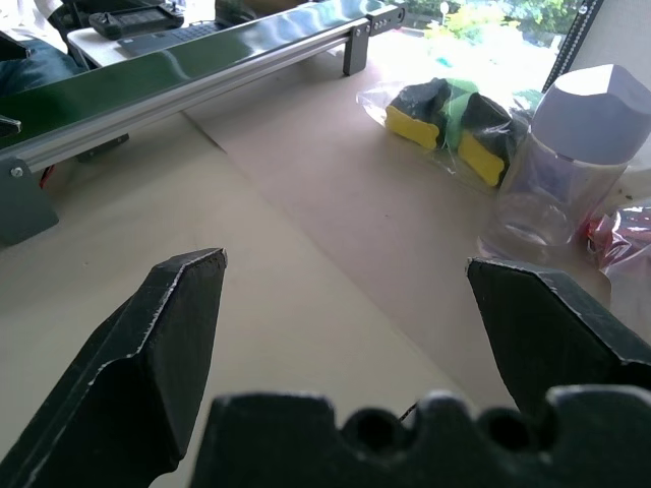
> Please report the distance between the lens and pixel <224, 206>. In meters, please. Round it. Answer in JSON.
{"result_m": 0.34}
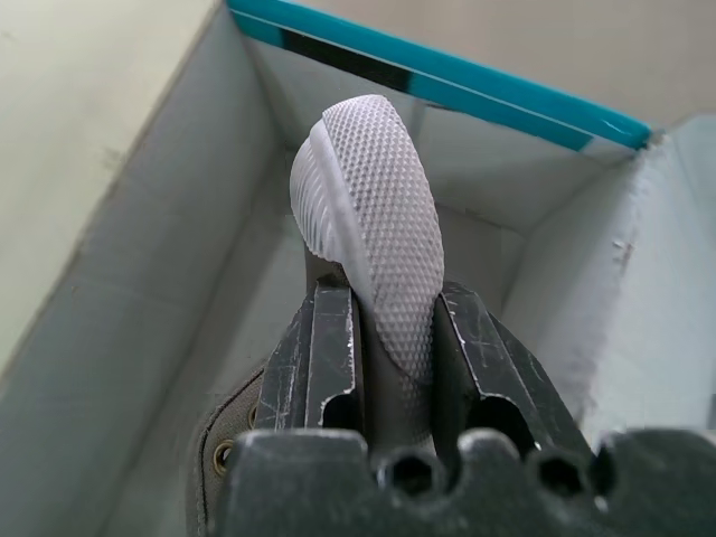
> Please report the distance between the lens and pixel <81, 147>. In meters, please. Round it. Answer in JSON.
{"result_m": 0.18}
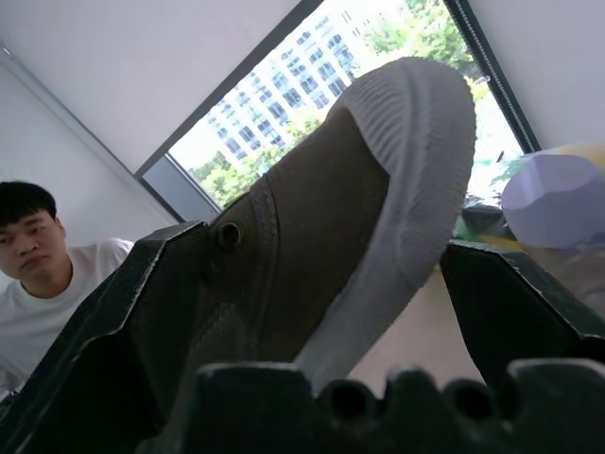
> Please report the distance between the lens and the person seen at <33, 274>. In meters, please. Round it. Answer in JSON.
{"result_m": 0.86}
